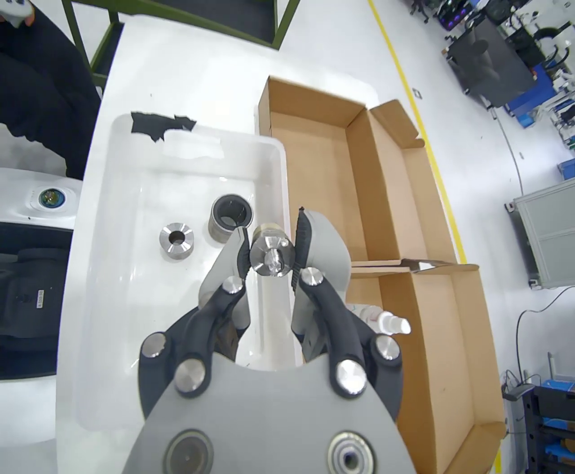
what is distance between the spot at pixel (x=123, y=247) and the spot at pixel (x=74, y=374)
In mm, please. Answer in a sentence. The direct distance between the spot at pixel (x=123, y=247) and the spot at pixel (x=74, y=374) works out to 151 millimeters.
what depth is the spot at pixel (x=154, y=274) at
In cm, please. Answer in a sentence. The depth of the spot at pixel (x=154, y=274) is 27.6 centimeters.
